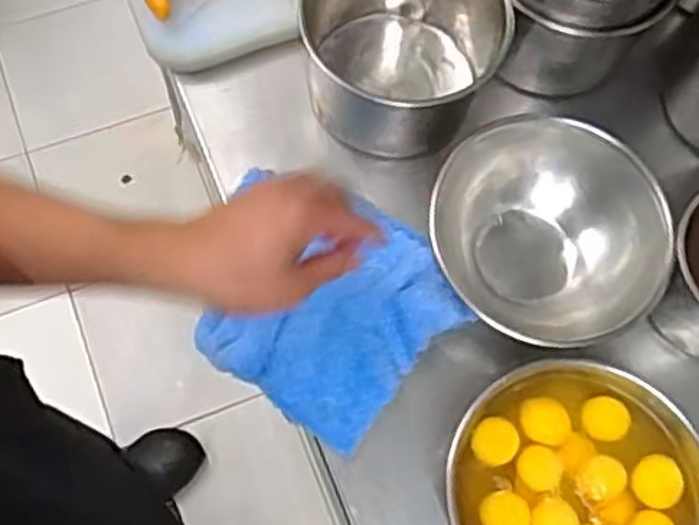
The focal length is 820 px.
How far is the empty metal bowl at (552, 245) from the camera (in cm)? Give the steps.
Edges: (429, 232), (674, 232)
True size ≈ 18.1 cm
Size in pixels = 674 - 429 = 245 px
Depth = focal length * true size / size in pixels = 820 * 18.1 / 245 = 60.6 cm
